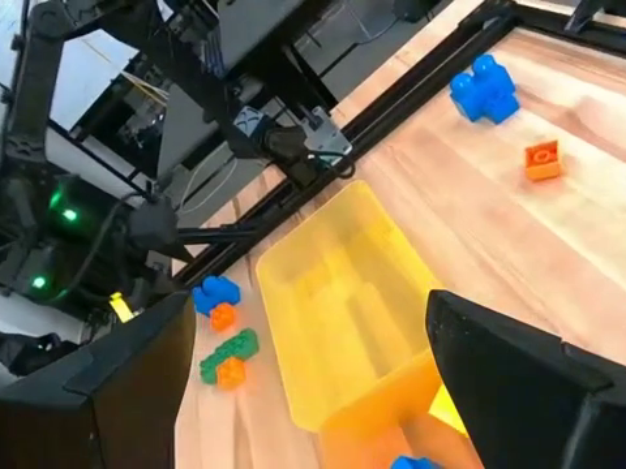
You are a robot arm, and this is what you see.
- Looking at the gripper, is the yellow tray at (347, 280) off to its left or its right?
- Going by the photo, right.
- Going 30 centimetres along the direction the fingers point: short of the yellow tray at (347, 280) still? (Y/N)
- Y
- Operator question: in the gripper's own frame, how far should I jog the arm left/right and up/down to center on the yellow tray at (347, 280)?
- It's 8.0 centimetres right and 19.1 centimetres down.
